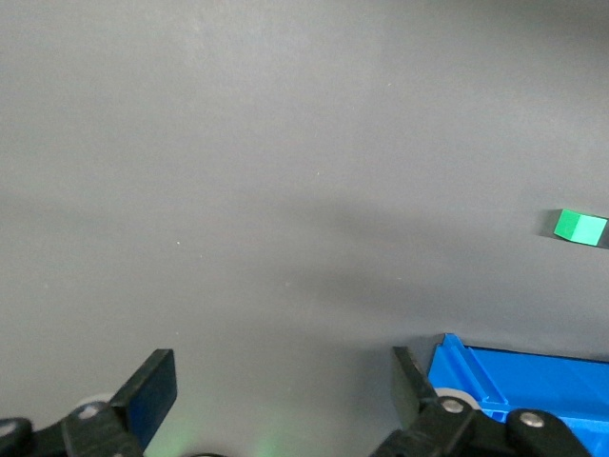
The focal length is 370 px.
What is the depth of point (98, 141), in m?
0.460
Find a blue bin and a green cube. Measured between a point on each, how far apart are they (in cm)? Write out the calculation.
Blue bin: pixel (506, 381), depth ~ 46.8 cm
Green cube: pixel (578, 228), depth ~ 46.8 cm
Offset across the image ~ 21.6 cm
Depth offset = 46.8 - 46.8 = 0.0 cm
Straight-line distance = sqrt(offset across the image**2 + depth offset**2) = sqrt(21.6**2 + 0.0**2) = 21.6 cm
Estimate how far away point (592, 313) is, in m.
0.535
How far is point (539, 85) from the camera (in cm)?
44.2
